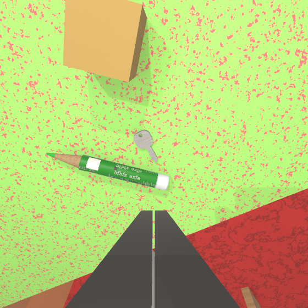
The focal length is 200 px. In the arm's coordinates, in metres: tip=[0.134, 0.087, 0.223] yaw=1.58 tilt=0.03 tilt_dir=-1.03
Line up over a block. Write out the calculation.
Block: at (104, 37)
Going straight down, the gripper lands at: (158, 121)
Error right in the image ≈ -0.036 m
Error up in the image ≈ 0.070 m
Image right, in the arm's axes = (cos(yaw), sin(yaw)) = (cos(1.58), sin(1.58)) = (-0.009, 1.000)
Image up, in the arm's axes = (-sin(yaw), cos(yaw)) = (-1.000, -0.009)
Move = error right * image right + error up * image up = -0.036 * (-0.009, 1.000) + 0.070 * (-1.000, -0.009) = (-0.070, -0.037) m
New position = tip + move = (0.134, 0.087) + (-0.070, -0.037) = (0.064, 0.050) m
Length of the move = sqrt((-0.070)^2 + (-0.037)^2) = 0.079 m
Lined up before moving (within 0.02 m)? 0.079 >= 0.02, so no
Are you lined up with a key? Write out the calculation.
Key: at (145, 142)
Going straight down, the gripper lands at: (158, 121)
Error right in the image ≈ -0.013 m
Error up in the image ≈ -0.022 m
Image right, in the arm's axes = (cos(yaw), sin(yaw)) = (cos(1.58), sin(1.58)) = (-0.009, 1.000)
Image up, in the arm's axes = (-sin(yaw), cos(yaw)) = (-1.000, -0.009)
Move = error right * image right + error up * image up = -0.013 * (-0.009, 1.000) + (-0.022) * (-1.000, -0.009) = (0.022, -0.013) m
New position = tip + move = (0.134, 0.087) + (0.022, -0.013) = (0.156, 0.074) m
Length of the move = sqrt(0.022^2 + (-0.013)^2) = 0.026 m
Lined up (within 0.02 m)? 0.026 >= 0.02, so no
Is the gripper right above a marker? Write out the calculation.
Marker: at (115, 170)
Going straight down, the gripper lands at: (158, 121)
Error right in the image ≈ -0.044 m
Error up in the image ≈ -0.049 m
Image right, in the arm's axes = (cos(yaw), sin(yaw)) = (cos(1.58), sin(1.58)) = (-0.009, 1.000)
Image up, in the arm's axes = (-sin(yaw), cos(yaw)) = (-1.000, -0.009)
Move = error right * image right + error up * image up = -0.044 * (-0.009, 1.000) + (-0.049) * (-1.000, -0.009) = (0.049, -0.044) m
New position = tip + move = (0.134, 0.087) + (0.049, -0.044) = (0.183, 0.043) m
Length of the move = sqrt(0.049^2 + (-0.044)^2) = 0.066 m
Lined up (within 0.02 m)? 0.066 >= 0.02, so no
